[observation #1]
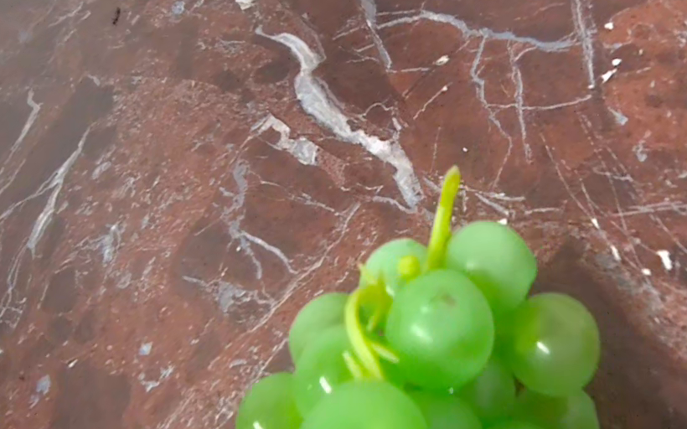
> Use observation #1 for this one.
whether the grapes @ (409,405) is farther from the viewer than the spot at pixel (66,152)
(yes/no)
No
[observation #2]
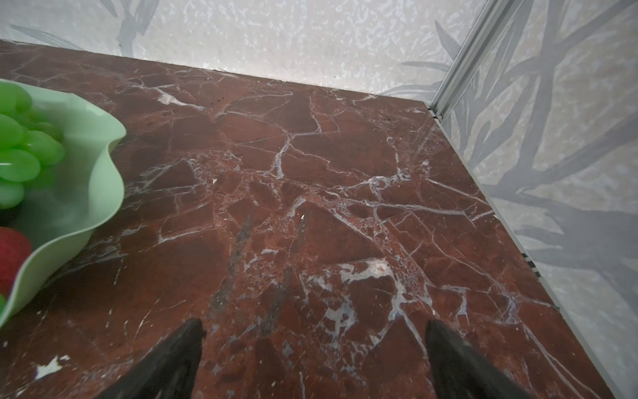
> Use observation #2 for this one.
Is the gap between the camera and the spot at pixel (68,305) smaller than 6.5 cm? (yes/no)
No
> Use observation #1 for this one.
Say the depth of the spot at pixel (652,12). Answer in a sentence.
The z-distance from the camera to the spot at pixel (652,12) is 16.5 cm.
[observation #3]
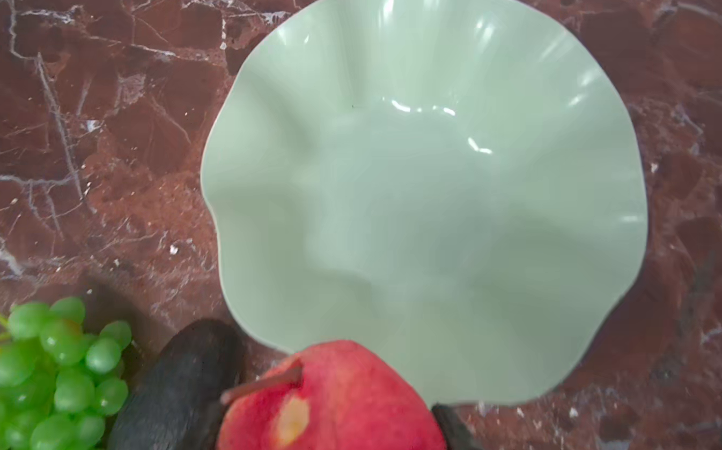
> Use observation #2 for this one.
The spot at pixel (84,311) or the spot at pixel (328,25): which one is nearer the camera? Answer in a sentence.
In the comparison between the spot at pixel (84,311) and the spot at pixel (328,25), the closer to the camera is the spot at pixel (84,311).
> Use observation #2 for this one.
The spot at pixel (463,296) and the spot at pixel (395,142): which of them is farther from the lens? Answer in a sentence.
From the camera's viewpoint, the farther of the spot at pixel (463,296) and the spot at pixel (395,142) is the spot at pixel (395,142).
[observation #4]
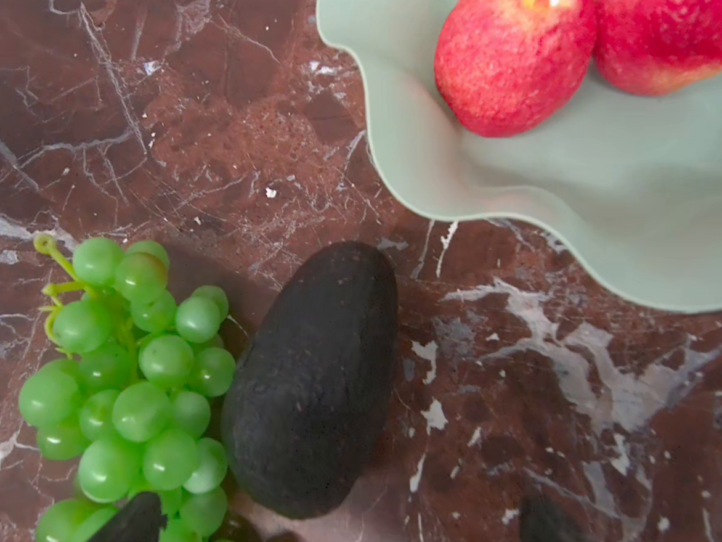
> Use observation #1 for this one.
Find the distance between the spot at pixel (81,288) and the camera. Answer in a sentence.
From where the picture was taken, the spot at pixel (81,288) is about 22.4 cm away.
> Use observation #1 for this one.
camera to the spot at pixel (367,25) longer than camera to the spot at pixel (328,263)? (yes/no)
Yes
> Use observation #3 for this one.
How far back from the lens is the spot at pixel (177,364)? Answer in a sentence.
The range from the camera to the spot at pixel (177,364) is 18.3 cm.
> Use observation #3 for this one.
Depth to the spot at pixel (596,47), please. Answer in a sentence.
Relative to the camera, the spot at pixel (596,47) sits at a depth of 28.2 cm.
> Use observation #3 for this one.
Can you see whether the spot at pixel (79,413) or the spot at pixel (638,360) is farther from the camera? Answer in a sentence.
Comparing the spot at pixel (79,413) with the spot at pixel (638,360), the object at greater depth is the spot at pixel (638,360).
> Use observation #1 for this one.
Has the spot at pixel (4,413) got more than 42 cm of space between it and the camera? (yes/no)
No
